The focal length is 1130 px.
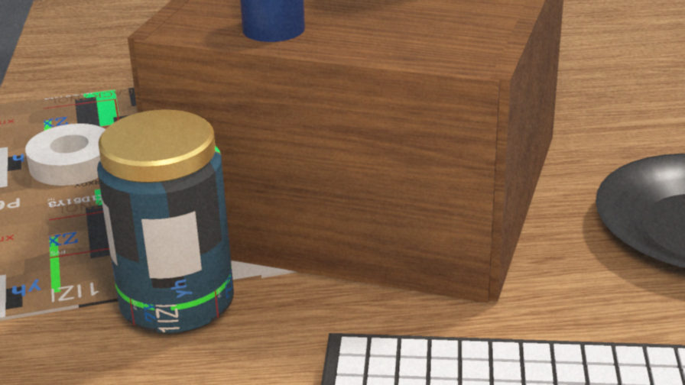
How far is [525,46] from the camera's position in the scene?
0.729 metres

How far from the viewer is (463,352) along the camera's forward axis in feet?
2.312

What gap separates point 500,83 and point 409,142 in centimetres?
7.3

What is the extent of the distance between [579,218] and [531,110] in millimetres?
108

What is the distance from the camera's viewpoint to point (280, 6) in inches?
28.84

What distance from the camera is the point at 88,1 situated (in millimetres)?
1269

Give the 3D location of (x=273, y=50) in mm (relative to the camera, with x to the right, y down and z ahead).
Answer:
(-45, -92, 733)

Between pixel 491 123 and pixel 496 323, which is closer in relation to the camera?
pixel 491 123

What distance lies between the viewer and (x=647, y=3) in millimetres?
1222

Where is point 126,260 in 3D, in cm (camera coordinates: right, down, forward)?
(-13.7, 4.4, 72.2)

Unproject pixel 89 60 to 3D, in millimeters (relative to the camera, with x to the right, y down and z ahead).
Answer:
(-253, -132, 1133)

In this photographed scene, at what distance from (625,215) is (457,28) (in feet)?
0.674

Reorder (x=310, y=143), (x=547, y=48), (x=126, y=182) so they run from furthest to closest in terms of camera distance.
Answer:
1. (x=547, y=48)
2. (x=310, y=143)
3. (x=126, y=182)

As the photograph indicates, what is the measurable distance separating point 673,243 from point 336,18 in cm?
29.4

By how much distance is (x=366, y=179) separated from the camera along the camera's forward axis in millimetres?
750

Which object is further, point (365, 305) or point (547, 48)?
point (547, 48)

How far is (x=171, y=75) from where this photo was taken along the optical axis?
2.478 feet

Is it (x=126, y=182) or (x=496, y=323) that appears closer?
(x=126, y=182)

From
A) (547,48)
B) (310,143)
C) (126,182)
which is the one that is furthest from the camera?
(547,48)

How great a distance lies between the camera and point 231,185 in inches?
30.99

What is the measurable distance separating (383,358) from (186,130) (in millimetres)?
189

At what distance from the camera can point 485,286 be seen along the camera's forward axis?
0.765m

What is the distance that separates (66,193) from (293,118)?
0.256 m
